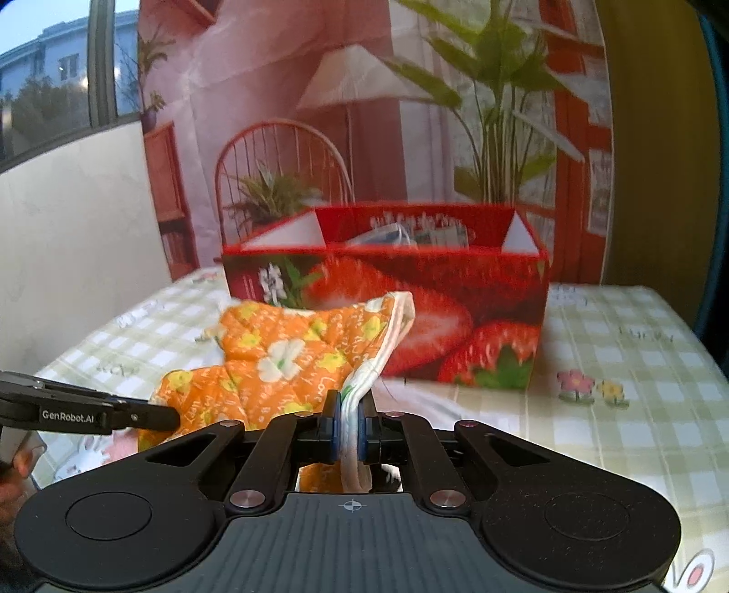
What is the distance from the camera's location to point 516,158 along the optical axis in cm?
49.3

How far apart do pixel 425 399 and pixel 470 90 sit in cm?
52.2

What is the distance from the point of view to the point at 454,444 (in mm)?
83

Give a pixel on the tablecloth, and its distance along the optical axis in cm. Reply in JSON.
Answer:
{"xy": [638, 365], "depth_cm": 27.4}

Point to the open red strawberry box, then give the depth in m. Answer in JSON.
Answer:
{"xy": [501, 329], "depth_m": 0.261}

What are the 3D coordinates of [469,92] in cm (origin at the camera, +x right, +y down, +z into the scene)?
(21.2, -39.5, 47.2)

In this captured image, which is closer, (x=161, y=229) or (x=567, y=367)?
(x=567, y=367)

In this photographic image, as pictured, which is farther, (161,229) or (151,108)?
(161,229)

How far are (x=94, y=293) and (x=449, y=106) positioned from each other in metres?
1.264

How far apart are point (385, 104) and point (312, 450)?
643mm

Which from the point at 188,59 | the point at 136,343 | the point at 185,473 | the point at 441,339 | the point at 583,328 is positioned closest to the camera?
the point at 185,473

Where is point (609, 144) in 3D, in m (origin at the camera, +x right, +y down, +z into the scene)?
(0.445, -0.296, 0.393)

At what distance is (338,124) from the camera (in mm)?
611

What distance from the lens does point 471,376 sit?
29.2cm

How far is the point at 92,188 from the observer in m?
0.908

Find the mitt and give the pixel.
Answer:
(283,365)

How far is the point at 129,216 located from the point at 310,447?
4.253 ft

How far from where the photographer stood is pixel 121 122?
94.2 centimetres

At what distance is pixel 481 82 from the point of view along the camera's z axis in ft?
1.485

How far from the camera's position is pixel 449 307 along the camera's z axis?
0.269m
